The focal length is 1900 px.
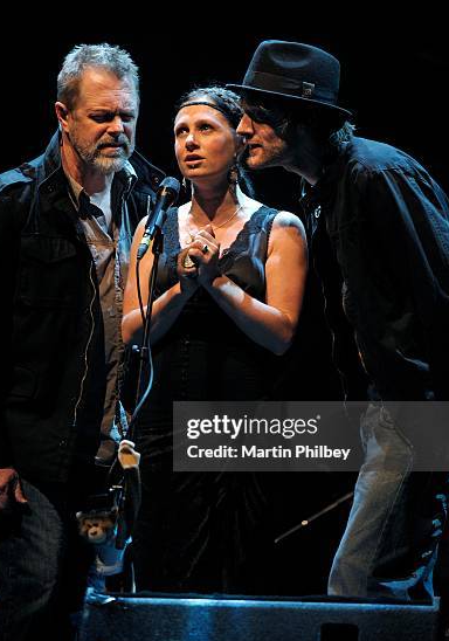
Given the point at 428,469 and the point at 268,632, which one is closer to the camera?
the point at 268,632

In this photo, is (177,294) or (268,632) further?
(177,294)

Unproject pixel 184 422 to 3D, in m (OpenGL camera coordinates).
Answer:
(-0.12, -0.30, -5.66)

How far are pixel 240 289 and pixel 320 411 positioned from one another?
103 cm

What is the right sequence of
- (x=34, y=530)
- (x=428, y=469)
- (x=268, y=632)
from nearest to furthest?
(x=268, y=632) → (x=428, y=469) → (x=34, y=530)

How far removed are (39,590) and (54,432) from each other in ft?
1.56

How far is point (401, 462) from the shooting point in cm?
473

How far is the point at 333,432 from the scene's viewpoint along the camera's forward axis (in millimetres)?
6385

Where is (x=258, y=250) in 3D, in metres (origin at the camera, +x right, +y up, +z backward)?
(0.10, 0.21, -5.73)

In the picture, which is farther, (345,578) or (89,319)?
(89,319)

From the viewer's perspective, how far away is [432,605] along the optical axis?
3.89 metres

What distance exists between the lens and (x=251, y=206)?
603 centimetres

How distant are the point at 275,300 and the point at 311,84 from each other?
651 mm

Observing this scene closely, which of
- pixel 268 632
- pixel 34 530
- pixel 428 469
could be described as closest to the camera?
pixel 268 632

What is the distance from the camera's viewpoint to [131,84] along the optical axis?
19.9 ft

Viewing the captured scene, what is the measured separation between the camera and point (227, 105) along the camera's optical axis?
592 cm

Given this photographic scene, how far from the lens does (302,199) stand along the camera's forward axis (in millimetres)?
5395

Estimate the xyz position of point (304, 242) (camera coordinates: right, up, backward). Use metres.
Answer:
(0.24, 0.24, -5.79)

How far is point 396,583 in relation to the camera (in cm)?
463

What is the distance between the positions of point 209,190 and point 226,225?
0.12 meters

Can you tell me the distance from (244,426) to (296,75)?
3.47 feet

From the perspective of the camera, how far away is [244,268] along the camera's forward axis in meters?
5.67

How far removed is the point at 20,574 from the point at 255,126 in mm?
1454
